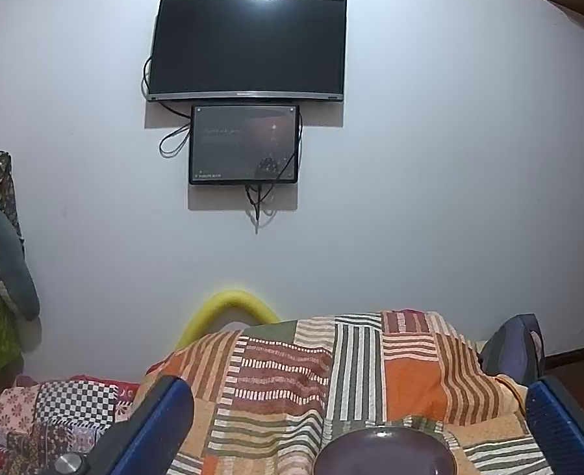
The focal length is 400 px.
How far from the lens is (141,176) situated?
1438mm

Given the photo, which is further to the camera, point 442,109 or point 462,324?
point 462,324

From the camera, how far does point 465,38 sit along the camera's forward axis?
1.497 m

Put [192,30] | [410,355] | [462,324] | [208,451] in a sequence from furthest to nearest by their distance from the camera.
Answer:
[462,324] > [192,30] > [410,355] > [208,451]

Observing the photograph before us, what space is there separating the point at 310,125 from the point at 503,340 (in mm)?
1205

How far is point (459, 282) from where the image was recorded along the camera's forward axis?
163.4 cm

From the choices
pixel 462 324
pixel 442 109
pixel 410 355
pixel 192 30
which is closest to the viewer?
pixel 410 355

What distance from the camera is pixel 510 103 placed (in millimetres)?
1557

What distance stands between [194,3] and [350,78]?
68.7cm

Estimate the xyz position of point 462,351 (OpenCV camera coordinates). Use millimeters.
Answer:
(383, 258, 820)

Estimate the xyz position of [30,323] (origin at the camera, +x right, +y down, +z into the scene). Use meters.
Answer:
(-1.160, 0.340, 1.439)

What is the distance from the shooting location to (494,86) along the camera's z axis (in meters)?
1.539

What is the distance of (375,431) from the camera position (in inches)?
21.68

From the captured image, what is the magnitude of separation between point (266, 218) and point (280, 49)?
0.636 metres

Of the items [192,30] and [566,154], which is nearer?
[192,30]

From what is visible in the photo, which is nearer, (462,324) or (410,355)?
(410,355)

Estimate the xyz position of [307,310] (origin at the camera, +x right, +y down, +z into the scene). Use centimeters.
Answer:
(5.9, 29.0, 157.2)

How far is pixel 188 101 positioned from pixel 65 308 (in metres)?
0.956

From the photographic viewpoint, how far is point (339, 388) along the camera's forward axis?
689mm

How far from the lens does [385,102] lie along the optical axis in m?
1.502

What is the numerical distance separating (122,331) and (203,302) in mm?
370

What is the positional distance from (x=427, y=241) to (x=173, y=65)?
1225 mm

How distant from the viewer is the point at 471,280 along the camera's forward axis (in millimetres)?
1641
